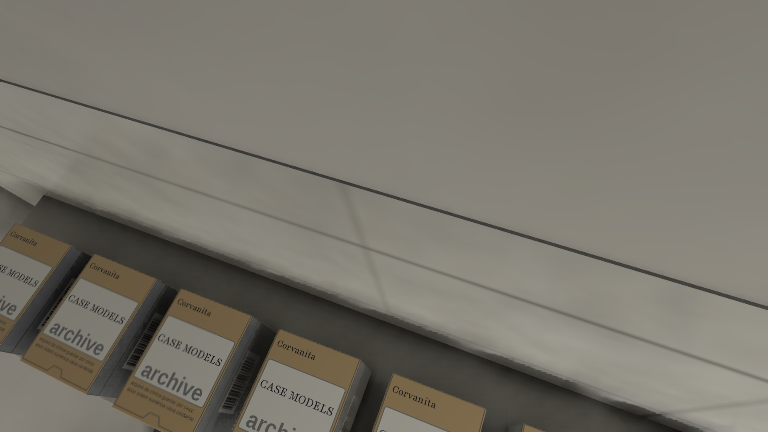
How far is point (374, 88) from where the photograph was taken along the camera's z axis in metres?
0.182

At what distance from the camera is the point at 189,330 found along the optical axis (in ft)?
1.693

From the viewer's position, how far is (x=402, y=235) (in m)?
0.303

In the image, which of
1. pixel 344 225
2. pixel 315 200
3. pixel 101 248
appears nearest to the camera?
pixel 315 200

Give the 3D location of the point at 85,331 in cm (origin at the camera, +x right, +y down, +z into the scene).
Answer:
(-34.6, 13.4, 52.8)

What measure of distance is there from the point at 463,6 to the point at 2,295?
67.1cm

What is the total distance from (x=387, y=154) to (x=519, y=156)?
0.066m

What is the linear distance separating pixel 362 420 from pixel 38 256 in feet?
1.502

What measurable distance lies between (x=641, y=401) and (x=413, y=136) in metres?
0.413

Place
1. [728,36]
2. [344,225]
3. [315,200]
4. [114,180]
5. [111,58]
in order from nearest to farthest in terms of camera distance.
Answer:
[728,36] → [111,58] → [315,200] → [344,225] → [114,180]

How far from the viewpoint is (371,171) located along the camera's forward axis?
24.5 cm

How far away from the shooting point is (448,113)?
0.178 metres

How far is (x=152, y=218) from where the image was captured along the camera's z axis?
57.2 centimetres

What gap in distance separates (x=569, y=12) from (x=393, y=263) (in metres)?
0.262

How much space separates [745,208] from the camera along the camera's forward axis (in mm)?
162

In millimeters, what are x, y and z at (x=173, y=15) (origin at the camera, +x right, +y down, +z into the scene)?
(-87, -83, 189)

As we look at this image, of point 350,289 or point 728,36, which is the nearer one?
point 728,36

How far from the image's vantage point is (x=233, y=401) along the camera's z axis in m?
0.532

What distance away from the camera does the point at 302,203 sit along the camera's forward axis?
1.056 feet

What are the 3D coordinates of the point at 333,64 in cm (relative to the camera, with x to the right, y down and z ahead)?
(-2.0, -5.9, 17.8)

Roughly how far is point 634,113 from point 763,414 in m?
0.345

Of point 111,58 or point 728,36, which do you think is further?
point 111,58
